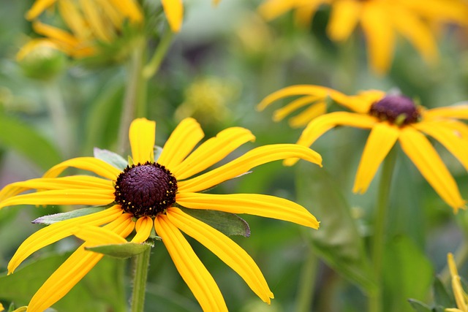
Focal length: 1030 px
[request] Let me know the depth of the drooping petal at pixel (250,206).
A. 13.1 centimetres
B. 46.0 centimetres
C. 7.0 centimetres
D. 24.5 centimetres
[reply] D
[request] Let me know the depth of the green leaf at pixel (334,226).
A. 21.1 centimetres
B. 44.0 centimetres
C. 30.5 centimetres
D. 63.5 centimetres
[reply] C
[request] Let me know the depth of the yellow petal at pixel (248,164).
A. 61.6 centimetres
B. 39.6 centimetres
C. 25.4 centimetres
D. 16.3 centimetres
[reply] C
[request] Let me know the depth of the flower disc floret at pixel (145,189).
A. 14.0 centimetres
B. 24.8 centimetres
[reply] B
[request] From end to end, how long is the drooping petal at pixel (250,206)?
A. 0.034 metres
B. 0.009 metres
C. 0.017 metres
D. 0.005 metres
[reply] A
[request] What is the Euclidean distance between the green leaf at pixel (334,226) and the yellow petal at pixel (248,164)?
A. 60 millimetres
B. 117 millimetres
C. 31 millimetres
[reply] A
